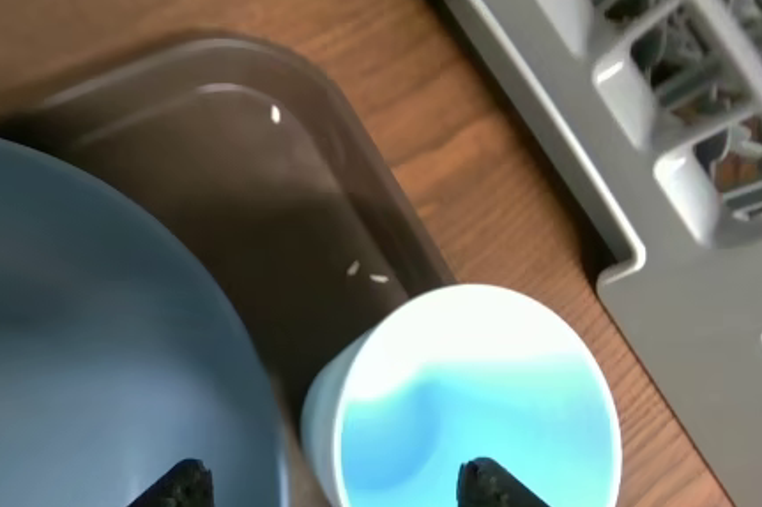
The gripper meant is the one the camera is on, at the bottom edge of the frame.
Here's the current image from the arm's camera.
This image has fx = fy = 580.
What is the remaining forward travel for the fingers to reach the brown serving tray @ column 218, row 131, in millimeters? 154 millimeters
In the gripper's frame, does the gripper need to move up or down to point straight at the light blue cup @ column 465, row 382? down
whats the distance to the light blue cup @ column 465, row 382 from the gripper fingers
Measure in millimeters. 87 millimeters
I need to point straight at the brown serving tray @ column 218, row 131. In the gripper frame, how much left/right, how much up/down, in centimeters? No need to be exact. 4 centimeters to the left; 3 centimeters up
